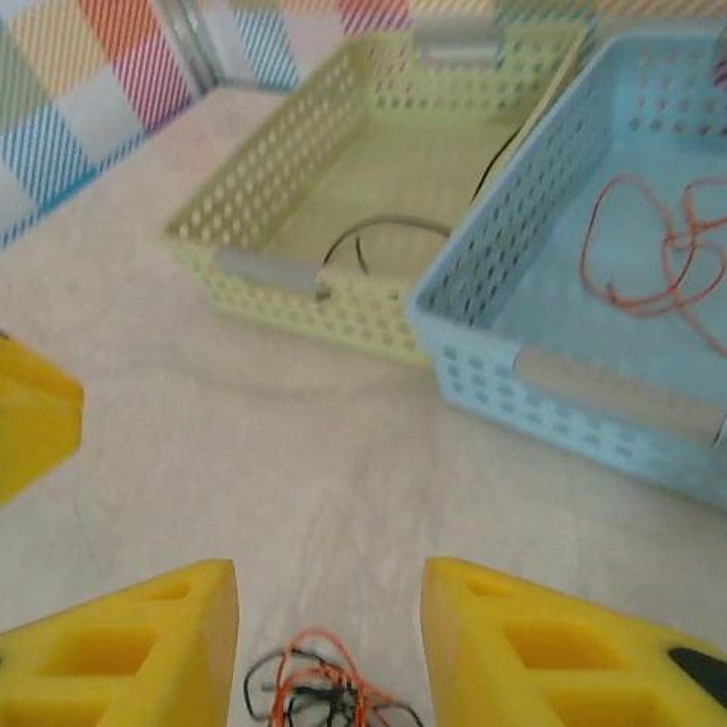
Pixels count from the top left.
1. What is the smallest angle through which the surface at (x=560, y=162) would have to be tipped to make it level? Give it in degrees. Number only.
88
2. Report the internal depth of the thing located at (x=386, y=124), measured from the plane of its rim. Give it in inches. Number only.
3.1
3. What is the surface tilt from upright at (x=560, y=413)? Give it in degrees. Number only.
5
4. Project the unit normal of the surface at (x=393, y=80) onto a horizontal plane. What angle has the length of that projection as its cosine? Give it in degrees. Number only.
5
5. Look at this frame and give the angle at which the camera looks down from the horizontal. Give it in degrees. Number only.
48
